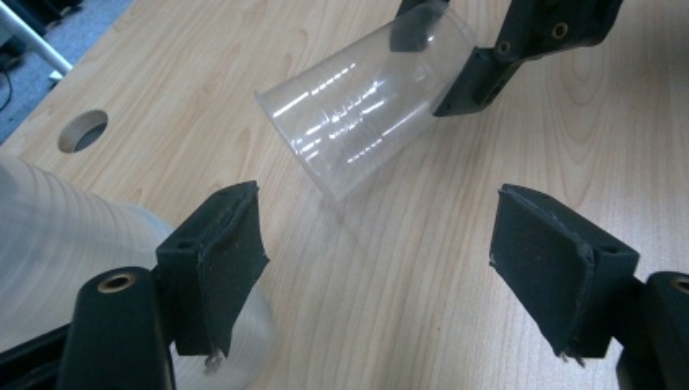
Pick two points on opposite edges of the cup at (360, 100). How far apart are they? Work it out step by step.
Physical span ≈ 9.4 cm
Endpoints: (292, 151), (463, 24)
Span in the image = √((463 − 292)² + (151 − 24)²) = 213 px
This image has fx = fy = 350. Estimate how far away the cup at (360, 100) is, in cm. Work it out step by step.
Distance = focal length × physical span ÷ span in the image = 350 × 9.4 ÷ 213 = 15.4 cm
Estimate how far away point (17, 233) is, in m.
0.081
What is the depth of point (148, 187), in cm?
26.6
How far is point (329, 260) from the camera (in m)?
0.206
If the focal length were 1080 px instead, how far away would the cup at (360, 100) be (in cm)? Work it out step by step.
Distance = focal length × physical span ÷ span in the image = 1080 × 9.4 ÷ 213 = 47.7 cm
